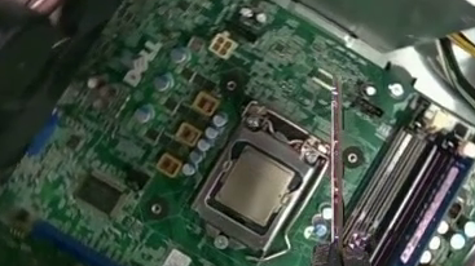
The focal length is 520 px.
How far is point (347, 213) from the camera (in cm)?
27.2
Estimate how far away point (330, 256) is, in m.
0.14
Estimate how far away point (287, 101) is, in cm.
27.4
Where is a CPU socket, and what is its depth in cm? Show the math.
Location: (263, 177)
Edges: (229, 236), (294, 125)
Span in the image = sqrt((294 - 229)**2 + (236 - 125)**2) = 129 px
True span ~ 6.6 cm
Distance = focal length * true span / span in the image = 520 * 6.6 / 129 = 26.6 cm
